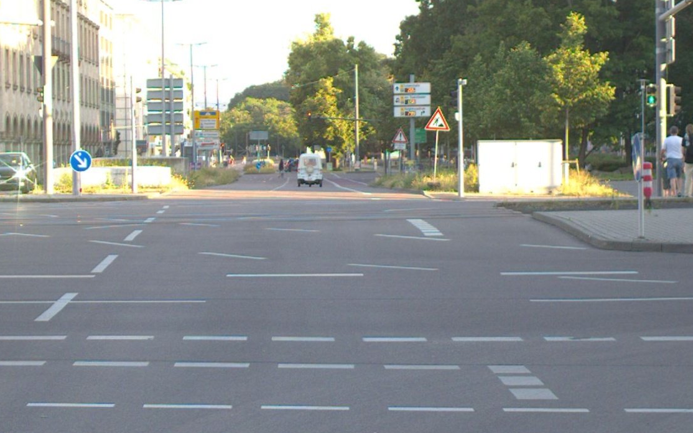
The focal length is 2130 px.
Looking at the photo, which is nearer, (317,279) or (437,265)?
(317,279)

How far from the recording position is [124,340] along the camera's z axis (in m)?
16.3

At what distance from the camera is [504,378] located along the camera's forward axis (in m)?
14.0

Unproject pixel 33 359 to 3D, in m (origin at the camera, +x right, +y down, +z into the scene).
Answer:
(-2.20, 1.00, 14.93)

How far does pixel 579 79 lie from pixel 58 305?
179ft

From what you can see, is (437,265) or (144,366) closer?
(144,366)

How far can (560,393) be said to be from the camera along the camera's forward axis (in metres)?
13.3

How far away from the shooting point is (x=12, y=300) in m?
19.8

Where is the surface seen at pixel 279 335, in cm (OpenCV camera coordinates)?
(-53, 93, 1683)

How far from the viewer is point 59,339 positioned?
1632 cm

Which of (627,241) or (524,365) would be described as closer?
(524,365)

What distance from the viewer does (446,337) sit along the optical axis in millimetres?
16717

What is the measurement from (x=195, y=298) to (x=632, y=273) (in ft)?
17.6

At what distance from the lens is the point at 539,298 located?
20.1 m

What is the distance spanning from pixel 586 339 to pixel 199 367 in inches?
138

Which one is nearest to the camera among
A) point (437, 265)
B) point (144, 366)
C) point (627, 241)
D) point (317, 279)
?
point (144, 366)

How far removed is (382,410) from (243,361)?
2879 millimetres

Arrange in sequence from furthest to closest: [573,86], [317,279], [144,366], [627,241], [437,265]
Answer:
[573,86], [627,241], [437,265], [317,279], [144,366]

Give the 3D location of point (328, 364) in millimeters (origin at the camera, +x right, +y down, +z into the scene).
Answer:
(-128, 1026, 14883)

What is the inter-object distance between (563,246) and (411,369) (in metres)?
12.8

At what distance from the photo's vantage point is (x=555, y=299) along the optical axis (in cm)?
1995

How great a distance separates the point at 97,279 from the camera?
2250 cm

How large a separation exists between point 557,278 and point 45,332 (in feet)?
23.5
